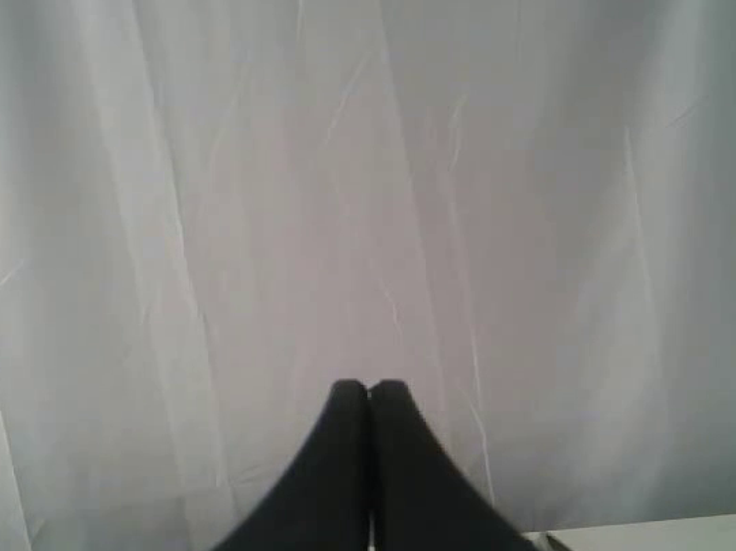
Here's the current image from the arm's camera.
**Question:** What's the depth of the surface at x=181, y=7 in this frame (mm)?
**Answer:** Around 706mm.

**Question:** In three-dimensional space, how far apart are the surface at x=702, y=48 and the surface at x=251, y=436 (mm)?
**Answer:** Around 661mm.

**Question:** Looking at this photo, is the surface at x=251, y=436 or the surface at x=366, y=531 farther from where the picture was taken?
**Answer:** The surface at x=251, y=436.

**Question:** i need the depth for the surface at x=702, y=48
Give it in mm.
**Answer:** Around 717mm.

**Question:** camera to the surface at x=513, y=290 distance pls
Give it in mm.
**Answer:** Around 767mm.

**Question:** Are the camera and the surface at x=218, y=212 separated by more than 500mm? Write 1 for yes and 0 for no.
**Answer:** 1

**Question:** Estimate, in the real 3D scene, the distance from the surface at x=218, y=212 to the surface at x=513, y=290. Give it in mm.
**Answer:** Around 346mm.

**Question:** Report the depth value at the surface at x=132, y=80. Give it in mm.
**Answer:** Around 722mm.

